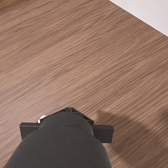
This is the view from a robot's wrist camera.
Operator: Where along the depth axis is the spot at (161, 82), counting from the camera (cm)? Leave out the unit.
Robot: 25.2
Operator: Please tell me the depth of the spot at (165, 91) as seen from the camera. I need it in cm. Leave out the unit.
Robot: 24.2
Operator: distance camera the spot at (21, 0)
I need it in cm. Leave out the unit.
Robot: 42.2
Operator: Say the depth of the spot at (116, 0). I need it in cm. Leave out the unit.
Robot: 141.4
